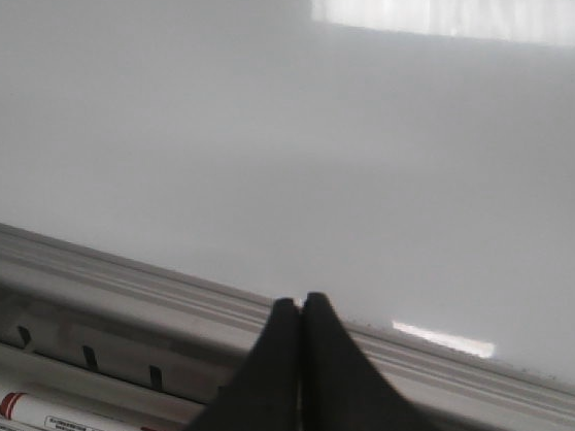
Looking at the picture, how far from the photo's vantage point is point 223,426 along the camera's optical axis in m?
0.068

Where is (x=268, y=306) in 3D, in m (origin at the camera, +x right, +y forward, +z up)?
(-0.008, 0.224, -0.040)

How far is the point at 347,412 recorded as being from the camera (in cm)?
7.0

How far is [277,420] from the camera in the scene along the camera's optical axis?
0.069 m

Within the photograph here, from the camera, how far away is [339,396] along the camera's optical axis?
75mm

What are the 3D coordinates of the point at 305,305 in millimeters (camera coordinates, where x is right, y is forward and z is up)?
(4, 111, -20)

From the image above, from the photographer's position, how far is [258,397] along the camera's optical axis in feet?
0.247

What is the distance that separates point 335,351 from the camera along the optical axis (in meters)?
0.088

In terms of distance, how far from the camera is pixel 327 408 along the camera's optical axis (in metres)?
0.073

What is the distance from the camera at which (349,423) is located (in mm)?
68

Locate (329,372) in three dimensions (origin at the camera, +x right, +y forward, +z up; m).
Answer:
(0.007, 0.082, -0.025)

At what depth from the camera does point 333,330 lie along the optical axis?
96 mm
